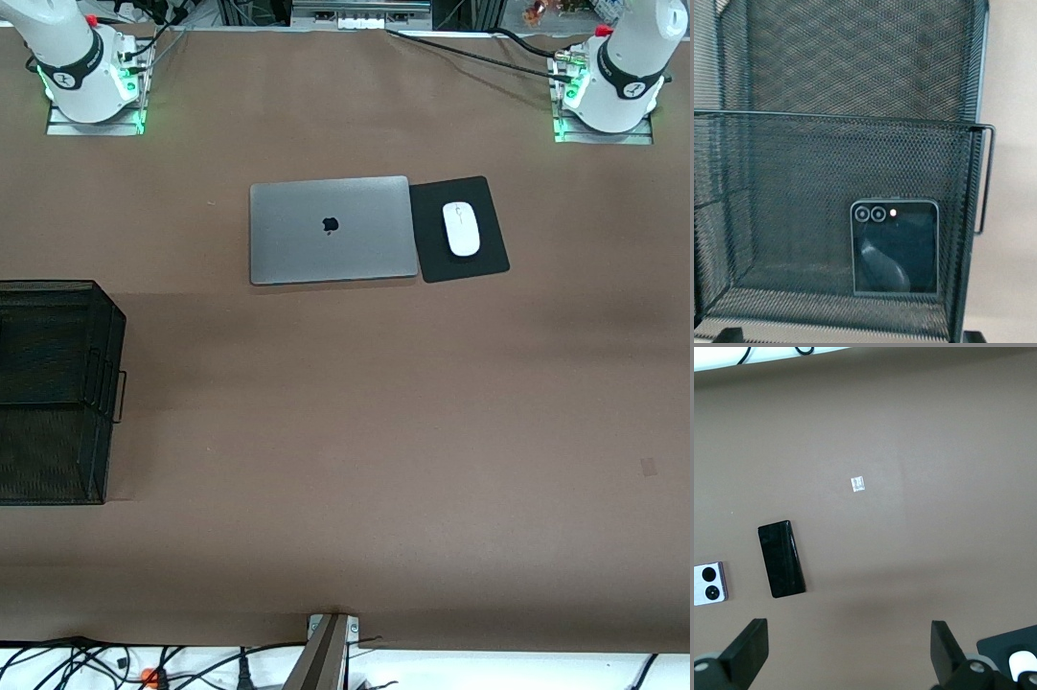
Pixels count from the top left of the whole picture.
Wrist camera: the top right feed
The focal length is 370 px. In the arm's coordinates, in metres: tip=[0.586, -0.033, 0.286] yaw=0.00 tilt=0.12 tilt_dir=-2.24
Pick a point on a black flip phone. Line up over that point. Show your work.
Black flip phone: at (894, 247)
Spot straight below the gripper: (879, 239)
Error right in the image ~ 0.012 m
Error up in the image ~ -0.007 m
Image right, in the arm's axes = (cos(yaw), sin(yaw)) = (cos(0.00), sin(0.00)) = (1.000, 0.000)
Image up, in the arm's axes = (-sin(yaw), cos(yaw)) = (0.000, 1.000)
Move = error right * image right + error up * image up = 0.012 * (1.000, 0.000) + (-0.007) * (0.000, 1.000) = (0.012, -0.007) m
Target = tip + move = (0.586, -0.033) + (0.012, -0.007) = (0.598, -0.040) m
Length of the move = sqrt(0.012**2 + (-0.007)**2) = 0.014 m
Lined up to begin with (within 0.02 m)? 0.014 < 0.02, so yes
